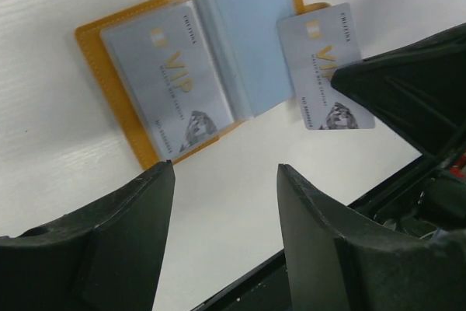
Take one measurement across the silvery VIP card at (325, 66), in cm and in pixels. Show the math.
Physical size: about 8.4 cm
Opposite edges: (312, 12), (340, 129)
Size in the image = sqrt((340 - 312)^2 + (129 - 12)^2) = 120 px
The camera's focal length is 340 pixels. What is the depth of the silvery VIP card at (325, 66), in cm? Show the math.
Depth = focal length * physical size / size in the image = 340 * 8.4 / 120 = 23.8 cm
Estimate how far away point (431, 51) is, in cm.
17.3
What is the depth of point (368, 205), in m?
0.38
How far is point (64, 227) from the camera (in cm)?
7.6
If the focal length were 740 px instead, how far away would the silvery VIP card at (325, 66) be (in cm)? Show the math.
Depth = focal length * physical size / size in the image = 740 * 8.4 / 120 = 51.8 cm
